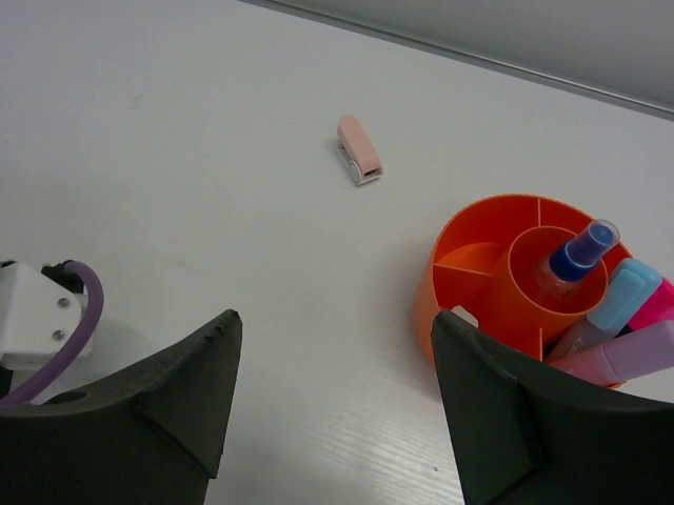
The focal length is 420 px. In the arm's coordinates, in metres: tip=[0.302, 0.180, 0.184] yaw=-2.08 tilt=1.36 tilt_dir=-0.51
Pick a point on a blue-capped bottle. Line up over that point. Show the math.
Blue-capped bottle: pixel (562, 270)
Spot straight below the gripper: (337, 412)
Error right in the picture ≈ 0.136 m
Error up in the picture ≈ 0.060 m
Picture right, in the arm's axes = (cos(yaw), sin(yaw)) = (cos(-2.08), sin(-2.08)) = (-0.487, -0.873)
Picture up, in the arm's axes = (-sin(yaw), cos(yaw)) = (0.873, -0.487)
Move = error right · picture right + error up · picture up = 0.136 · (-0.487, -0.873) + 0.060 · (0.873, -0.487) = (-0.014, -0.148) m
Target = tip + move = (0.302, 0.180) + (-0.014, -0.148) = (0.288, 0.032) m
Length of the move = √((-0.014)² + (-0.148)²) = 0.149 m
Lined up already (within 0.02 m)? 0.149 ≥ 0.02, so no
